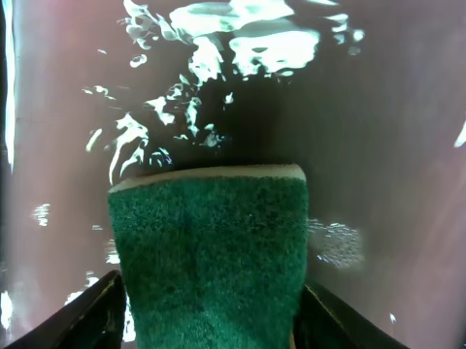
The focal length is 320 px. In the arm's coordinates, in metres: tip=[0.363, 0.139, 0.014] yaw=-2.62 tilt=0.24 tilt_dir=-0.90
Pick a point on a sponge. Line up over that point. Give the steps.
Sponge: at (208, 222)
Spot straight below the gripper: (206, 288)
Gap right in the image ≈ 0.001 m
Gap up in the image ≈ 0.024 m
Image right, in the arm's axes = (cos(yaw), sin(yaw)) = (cos(-2.62), sin(-2.62)) = (-0.867, -0.498)
Image up, in the arm's axes = (-sin(yaw), cos(yaw)) = (0.498, -0.867)
Move = gap right * image right + gap up * image up = 0.001 * (-0.867, -0.498) + 0.024 * (0.498, -0.867) = (0.011, -0.021) m
Target = tip + move = (0.363, 0.139) + (0.011, -0.021) = (0.374, 0.118) m
Distance to move = sqrt(0.011^2 + (-0.021)^2) = 0.024 m
Lined up to begin with (within 0.02 m)? 0.024 >= 0.02, so no
